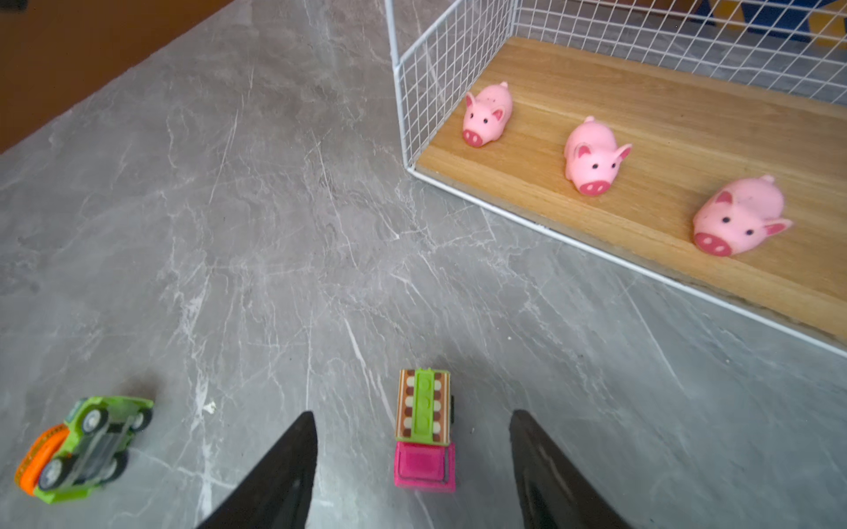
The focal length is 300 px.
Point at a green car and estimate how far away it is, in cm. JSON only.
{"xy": [75, 458], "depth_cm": 15.0}
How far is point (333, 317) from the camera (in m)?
0.20
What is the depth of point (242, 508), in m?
0.06
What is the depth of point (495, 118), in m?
0.22
